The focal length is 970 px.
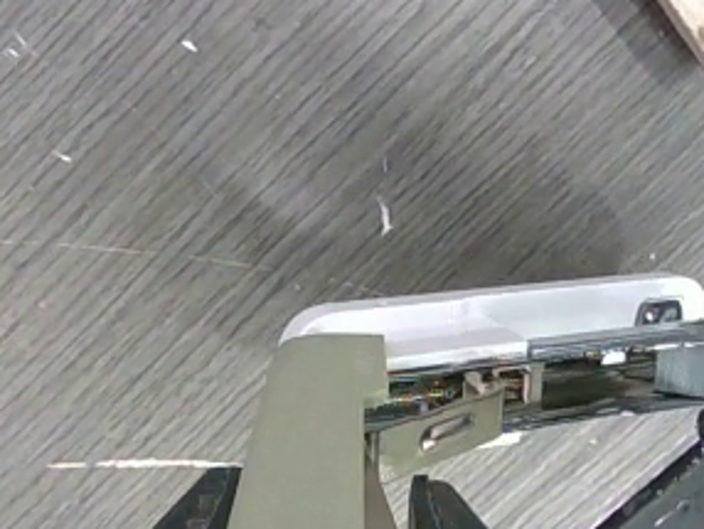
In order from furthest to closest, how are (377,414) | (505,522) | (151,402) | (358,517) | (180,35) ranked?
(505,522)
(151,402)
(180,35)
(377,414)
(358,517)

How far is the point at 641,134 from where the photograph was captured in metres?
0.235

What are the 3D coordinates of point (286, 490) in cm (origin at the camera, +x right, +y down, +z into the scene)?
(-0.8, 2.7, 11.5)

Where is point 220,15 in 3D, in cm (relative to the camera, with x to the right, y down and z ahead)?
(-2.7, -5.0, 20.2)

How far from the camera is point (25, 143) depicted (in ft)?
0.658

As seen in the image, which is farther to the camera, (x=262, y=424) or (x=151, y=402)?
(x=151, y=402)

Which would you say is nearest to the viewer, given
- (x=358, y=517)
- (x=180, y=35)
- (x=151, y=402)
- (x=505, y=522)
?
(x=358, y=517)

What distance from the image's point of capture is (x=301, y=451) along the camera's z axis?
0.125 meters

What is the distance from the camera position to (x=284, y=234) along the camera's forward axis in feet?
0.724

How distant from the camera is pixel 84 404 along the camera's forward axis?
0.727ft

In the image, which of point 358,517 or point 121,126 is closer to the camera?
point 358,517

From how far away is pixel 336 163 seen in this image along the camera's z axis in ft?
0.717

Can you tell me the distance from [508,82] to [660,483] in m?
0.127

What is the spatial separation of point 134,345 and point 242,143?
5.2 centimetres

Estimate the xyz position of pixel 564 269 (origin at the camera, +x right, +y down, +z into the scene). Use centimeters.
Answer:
(5.3, 0.2, 24.2)

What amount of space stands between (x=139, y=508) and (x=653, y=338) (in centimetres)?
12.8

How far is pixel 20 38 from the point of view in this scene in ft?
0.638

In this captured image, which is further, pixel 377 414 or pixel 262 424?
pixel 377 414

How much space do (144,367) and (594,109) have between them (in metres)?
0.120

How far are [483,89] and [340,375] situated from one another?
0.313ft

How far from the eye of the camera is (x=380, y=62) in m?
0.214

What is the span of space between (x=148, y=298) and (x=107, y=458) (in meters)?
0.042

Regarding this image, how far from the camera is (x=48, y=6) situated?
0.194 metres
